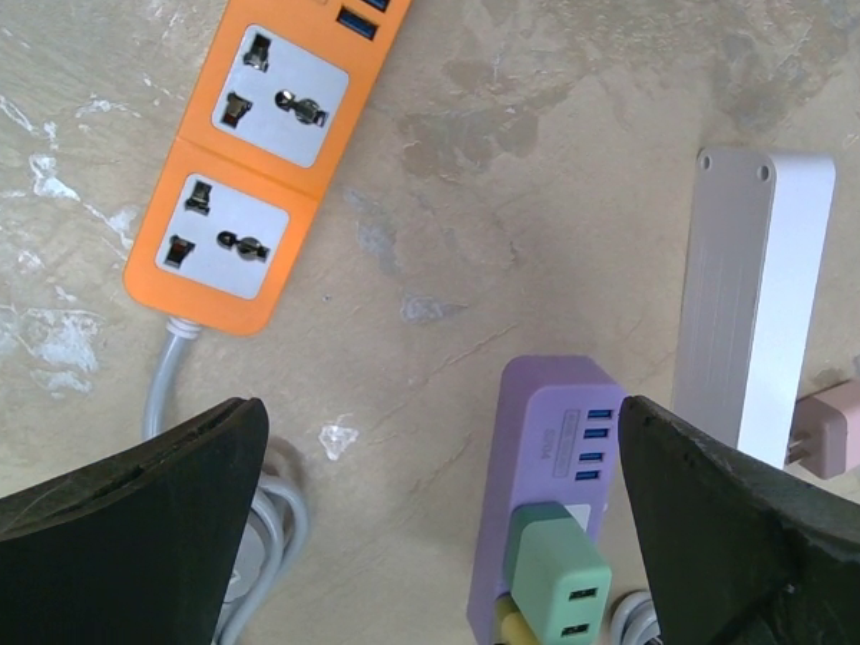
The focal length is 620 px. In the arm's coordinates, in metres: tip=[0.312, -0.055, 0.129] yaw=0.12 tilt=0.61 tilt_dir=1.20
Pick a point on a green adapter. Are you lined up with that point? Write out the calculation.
Green adapter: pixel (558, 569)
Spot straight below the gripper: (363, 286)
Gap right in the image ≈ 0.060 m
Gap up in the image ≈ -0.099 m
Image right, in the arm's axes = (cos(yaw), sin(yaw)) = (cos(0.12), sin(0.12)) = (0.993, 0.120)
Image up, in the arm's axes = (-sin(yaw), cos(yaw)) = (-0.120, 0.993)
Move = gap right × image right + gap up × image up = 0.060 × (0.993, 0.120) + (-0.099) × (-0.120, 0.993) = (0.071, -0.091) m
Target = tip + move = (0.312, -0.055) + (0.071, -0.091) = (0.383, -0.146) m
Length of the move = √(0.071² + (-0.091)²) = 0.115 m
Lined up (within 0.02 m)? 0.115 ≥ 0.02, so no
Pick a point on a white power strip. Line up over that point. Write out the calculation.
White power strip: pixel (764, 192)
Spot straight below the gripper: (363, 286)
Gap right in the image ≈ 0.152 m
Gap up in the image ≈ 0.040 m
Image right, in the arm's axes = (cos(yaw), sin(yaw)) = (cos(0.12), sin(0.12)) = (0.993, 0.120)
Image up, in the arm's axes = (-sin(yaw), cos(yaw)) = (-0.120, 0.993)
Move = gap right × image right + gap up × image up = 0.152 × (0.993, 0.120) + 0.040 × (-0.120, 0.993) = (0.146, 0.058) m
Target = tip + move = (0.312, -0.055) + (0.146, 0.058) = (0.458, 0.003) m
Length of the move = √(0.146² + 0.058²) = 0.157 m
Lined up before the move (within 0.02 m)? 0.157 ≥ 0.02, so no
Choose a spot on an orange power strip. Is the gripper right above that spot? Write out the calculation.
Orange power strip: pixel (317, 7)
Spot straight below the gripper: (363, 286)
Gap right in the image ≈ -0.015 m
Gap up in the image ≈ 0.099 m
Image right, in the arm's axes = (cos(yaw), sin(yaw)) = (cos(0.12), sin(0.12)) = (0.993, 0.120)
Image up, in the arm's axes = (-sin(yaw), cos(yaw)) = (-0.120, 0.993)
Move = gap right × image right + gap up × image up = -0.015 × (0.993, 0.120) + 0.099 × (-0.120, 0.993) = (-0.027, 0.097) m
Target = tip + move = (0.312, -0.055) + (-0.027, 0.097) = (0.285, 0.042) m
Length of the move = √((-0.027)² + 0.097²) = 0.101 m
Lined up (within 0.02 m)? 0.101 ≥ 0.02, so no
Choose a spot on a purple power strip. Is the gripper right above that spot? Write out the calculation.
Purple power strip: pixel (553, 455)
Spot straight below the gripper: (363, 286)
Gap right in the image ≈ 0.076 m
Gap up in the image ≈ -0.075 m
Image right, in the arm's axes = (cos(yaw), sin(yaw)) = (cos(0.12), sin(0.12)) = (0.993, 0.120)
Image up, in the arm's axes = (-sin(yaw), cos(yaw)) = (-0.120, 0.993)
Move = gap right × image right + gap up × image up = 0.076 × (0.993, 0.120) + (-0.075) × (-0.120, 0.993) = (0.084, -0.065) m
Target = tip + move = (0.312, -0.055) + (0.084, -0.065) = (0.396, -0.120) m
Length of the move = √(0.084² + (-0.065)²) = 0.106 m
Lined up (within 0.02 m)? 0.106 ≥ 0.02, so no
